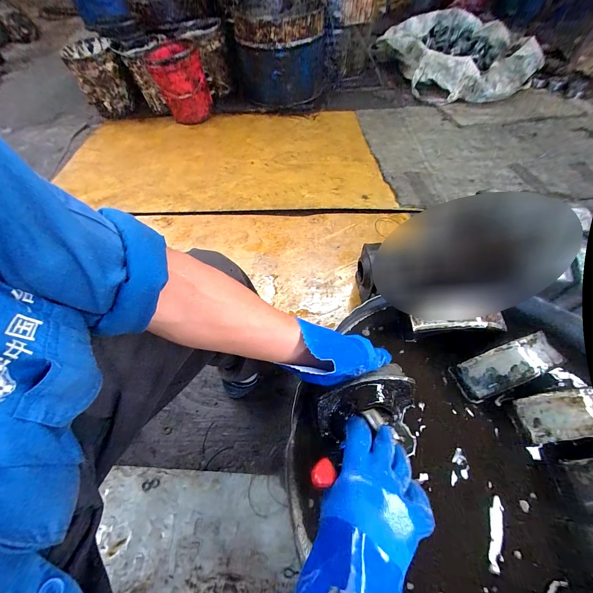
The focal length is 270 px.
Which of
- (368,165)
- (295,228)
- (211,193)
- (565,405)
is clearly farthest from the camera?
(368,165)

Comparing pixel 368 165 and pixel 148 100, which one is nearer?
pixel 368 165

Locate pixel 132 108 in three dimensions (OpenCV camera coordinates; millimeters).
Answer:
(-1035, -1184, 1717)

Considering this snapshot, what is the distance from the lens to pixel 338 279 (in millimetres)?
1043

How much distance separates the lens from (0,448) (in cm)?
17.8

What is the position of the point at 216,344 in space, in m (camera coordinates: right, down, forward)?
(-0.095, 0.058, 0.326)

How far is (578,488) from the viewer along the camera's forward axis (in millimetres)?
358

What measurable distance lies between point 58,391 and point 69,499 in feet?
0.308

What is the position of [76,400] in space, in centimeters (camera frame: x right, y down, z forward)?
(-18.0, 8.5, 22.2)

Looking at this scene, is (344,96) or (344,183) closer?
(344,183)

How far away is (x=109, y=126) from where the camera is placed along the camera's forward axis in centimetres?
168.9

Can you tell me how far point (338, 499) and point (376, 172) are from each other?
1.467 m

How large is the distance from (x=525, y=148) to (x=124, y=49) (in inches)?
91.38

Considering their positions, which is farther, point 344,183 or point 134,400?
point 344,183

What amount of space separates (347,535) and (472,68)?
2729 mm

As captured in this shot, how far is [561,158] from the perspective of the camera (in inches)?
59.24

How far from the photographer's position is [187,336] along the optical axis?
0.309 meters

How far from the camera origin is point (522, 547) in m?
0.349

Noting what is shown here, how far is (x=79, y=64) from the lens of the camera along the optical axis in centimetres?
152.8

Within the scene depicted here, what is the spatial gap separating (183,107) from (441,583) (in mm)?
2034

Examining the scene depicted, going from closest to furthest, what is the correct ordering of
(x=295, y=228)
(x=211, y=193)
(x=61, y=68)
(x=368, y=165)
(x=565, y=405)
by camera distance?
(x=565, y=405), (x=295, y=228), (x=211, y=193), (x=368, y=165), (x=61, y=68)

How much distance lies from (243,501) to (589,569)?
59.3 cm

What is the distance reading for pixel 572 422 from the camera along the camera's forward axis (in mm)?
380
